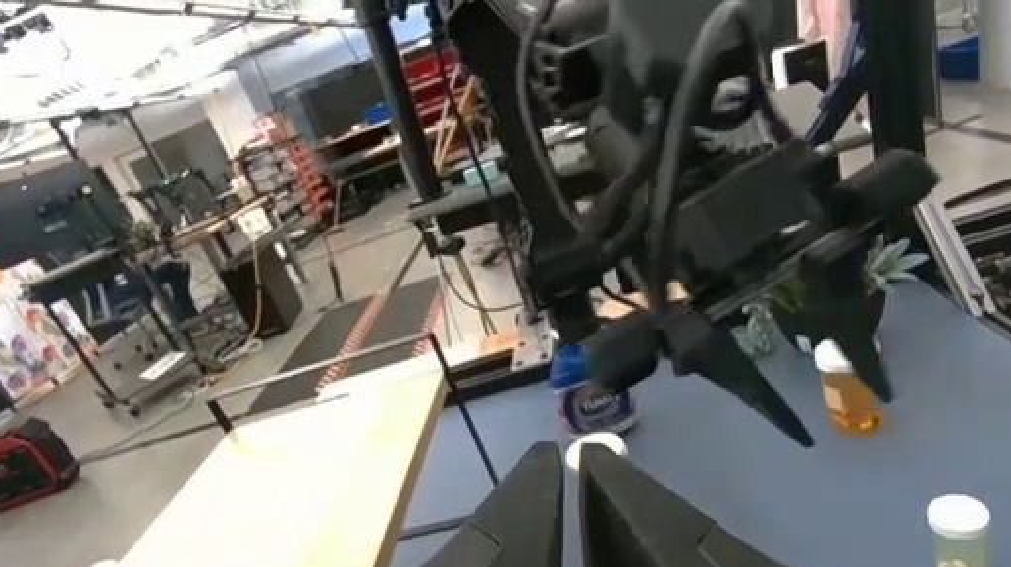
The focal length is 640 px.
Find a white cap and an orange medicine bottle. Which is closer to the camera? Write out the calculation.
White cap: pixel (958, 516), depth ≈ 32.2 cm
Orange medicine bottle: pixel (852, 422), depth ≈ 48.6 cm
Comparison: 32.2 < 48.6
Answer: white cap
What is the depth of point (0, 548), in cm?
281.1
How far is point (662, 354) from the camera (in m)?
0.318
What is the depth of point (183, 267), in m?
3.893
